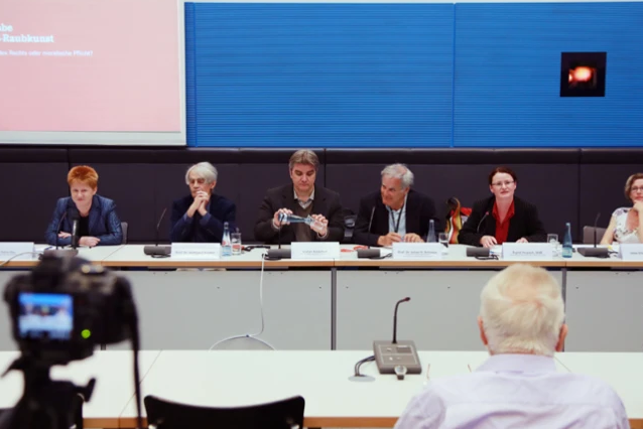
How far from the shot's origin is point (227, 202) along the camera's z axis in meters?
4.26

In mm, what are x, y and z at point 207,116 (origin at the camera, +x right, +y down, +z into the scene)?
(-1057, -908, 5730)

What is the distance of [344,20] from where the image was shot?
18.6 ft

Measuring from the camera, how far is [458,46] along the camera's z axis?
5701 mm

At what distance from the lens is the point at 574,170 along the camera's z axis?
18.8 ft

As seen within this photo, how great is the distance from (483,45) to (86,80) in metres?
3.57

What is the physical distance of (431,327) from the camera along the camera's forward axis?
11.3 feet

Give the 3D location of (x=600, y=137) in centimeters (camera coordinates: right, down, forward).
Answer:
(258, -71, 581)

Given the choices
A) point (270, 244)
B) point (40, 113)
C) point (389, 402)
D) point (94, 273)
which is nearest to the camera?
point (94, 273)

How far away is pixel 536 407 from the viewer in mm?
1207

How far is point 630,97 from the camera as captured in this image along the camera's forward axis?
579 cm

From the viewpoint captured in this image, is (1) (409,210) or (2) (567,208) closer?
(1) (409,210)

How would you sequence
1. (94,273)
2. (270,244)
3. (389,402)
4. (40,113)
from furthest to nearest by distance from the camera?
(40,113) → (270,244) → (389,402) → (94,273)

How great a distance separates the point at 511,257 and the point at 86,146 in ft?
12.8

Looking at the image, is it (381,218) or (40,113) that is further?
(40,113)

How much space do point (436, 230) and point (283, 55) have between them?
227 centimetres

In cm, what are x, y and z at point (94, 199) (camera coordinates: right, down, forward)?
(-155, -10, 422)

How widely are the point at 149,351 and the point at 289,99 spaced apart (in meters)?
3.92

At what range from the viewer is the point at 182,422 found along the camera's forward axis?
1495mm

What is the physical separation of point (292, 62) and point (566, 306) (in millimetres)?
3365

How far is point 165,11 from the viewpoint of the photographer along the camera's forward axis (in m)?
5.41

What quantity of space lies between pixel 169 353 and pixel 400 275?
162 centimetres
